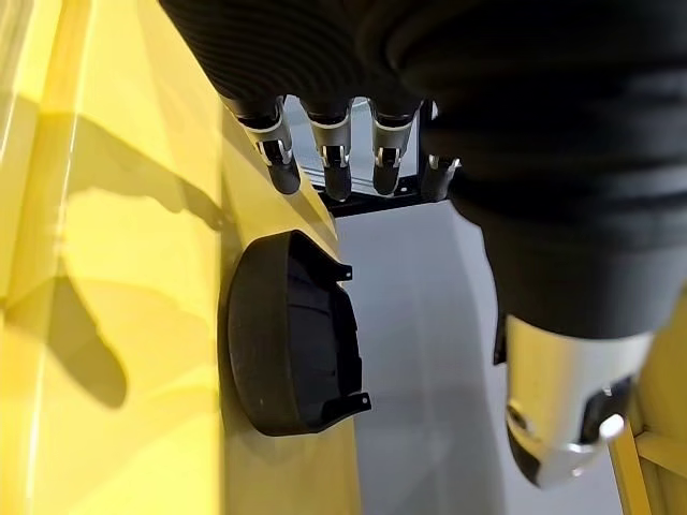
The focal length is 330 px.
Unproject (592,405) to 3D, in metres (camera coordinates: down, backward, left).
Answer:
(0.025, -0.065, -0.047)

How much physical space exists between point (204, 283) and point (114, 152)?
9.3cm

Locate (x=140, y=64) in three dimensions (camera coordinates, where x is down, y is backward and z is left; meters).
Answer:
(-0.127, -0.201, 0.126)

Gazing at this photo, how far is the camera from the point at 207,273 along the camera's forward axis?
237mm

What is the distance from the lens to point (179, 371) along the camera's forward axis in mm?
195

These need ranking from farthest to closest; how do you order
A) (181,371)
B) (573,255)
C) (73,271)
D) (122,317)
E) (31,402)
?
(181,371) > (122,317) > (73,271) > (31,402) > (573,255)

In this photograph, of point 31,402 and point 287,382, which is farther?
point 287,382

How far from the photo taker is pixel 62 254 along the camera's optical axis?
5.47 inches

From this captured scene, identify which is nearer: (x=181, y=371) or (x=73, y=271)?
(x=73, y=271)

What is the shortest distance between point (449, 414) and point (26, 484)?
58.9cm

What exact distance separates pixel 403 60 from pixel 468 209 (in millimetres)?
29

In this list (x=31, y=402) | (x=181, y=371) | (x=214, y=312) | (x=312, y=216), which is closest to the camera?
(x=31, y=402)

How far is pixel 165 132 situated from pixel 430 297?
1.750 ft

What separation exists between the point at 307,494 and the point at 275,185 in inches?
12.96

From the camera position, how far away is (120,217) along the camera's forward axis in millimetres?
171

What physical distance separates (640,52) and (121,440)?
20.4 cm

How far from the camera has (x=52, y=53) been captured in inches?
5.92

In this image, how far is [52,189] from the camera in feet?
0.461

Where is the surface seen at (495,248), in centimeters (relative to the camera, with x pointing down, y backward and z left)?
(-0.5, -6.2, -2.7)

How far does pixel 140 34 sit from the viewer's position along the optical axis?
0.204 meters

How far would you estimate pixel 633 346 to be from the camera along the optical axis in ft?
0.189

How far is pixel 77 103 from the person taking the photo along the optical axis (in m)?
0.155

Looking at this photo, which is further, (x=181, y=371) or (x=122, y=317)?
(x=181, y=371)
